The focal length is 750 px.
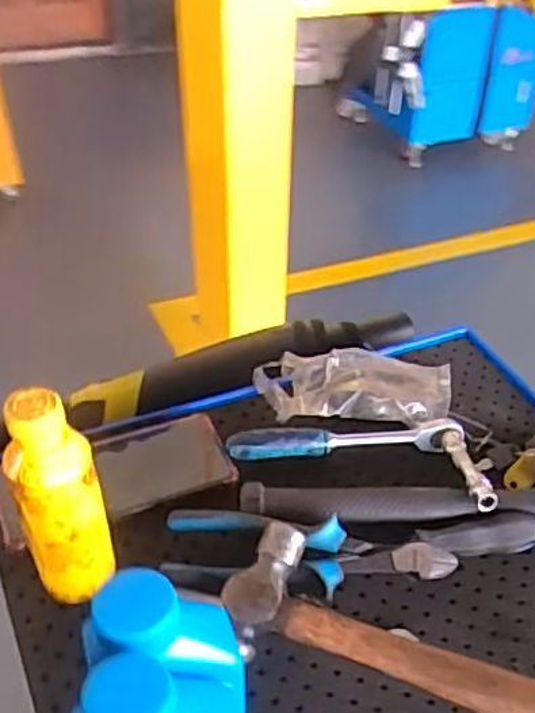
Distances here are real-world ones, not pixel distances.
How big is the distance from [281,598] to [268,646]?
36 mm

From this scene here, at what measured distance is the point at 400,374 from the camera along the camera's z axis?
0.66 meters

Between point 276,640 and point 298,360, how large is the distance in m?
0.28

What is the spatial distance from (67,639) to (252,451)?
0.20 metres

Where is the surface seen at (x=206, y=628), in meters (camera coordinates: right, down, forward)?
(-0.032, 0.144, 0.383)

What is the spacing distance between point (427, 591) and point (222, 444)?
19.9cm

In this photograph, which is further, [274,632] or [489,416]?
[489,416]

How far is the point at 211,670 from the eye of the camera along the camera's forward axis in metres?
0.37

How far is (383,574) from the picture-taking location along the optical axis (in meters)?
0.51

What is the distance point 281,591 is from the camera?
1.542ft

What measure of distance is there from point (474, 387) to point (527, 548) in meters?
0.17

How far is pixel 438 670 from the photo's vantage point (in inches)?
16.15

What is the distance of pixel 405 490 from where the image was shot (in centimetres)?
55.6

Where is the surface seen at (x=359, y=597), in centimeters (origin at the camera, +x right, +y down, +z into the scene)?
(6.4, 17.0, 50.8)

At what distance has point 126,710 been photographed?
309mm

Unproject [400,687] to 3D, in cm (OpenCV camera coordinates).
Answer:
(8.4, 21.2, 45.0)

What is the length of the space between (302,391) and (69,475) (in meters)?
0.27

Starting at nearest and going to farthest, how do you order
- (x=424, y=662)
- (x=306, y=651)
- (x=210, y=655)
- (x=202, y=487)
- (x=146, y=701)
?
(x=146, y=701) < (x=210, y=655) < (x=424, y=662) < (x=306, y=651) < (x=202, y=487)

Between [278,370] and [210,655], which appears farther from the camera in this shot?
[278,370]

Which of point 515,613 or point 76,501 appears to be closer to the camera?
point 76,501

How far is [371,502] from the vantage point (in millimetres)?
551

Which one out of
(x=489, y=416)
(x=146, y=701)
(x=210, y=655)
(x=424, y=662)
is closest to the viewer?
(x=146, y=701)

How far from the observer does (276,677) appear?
460 mm
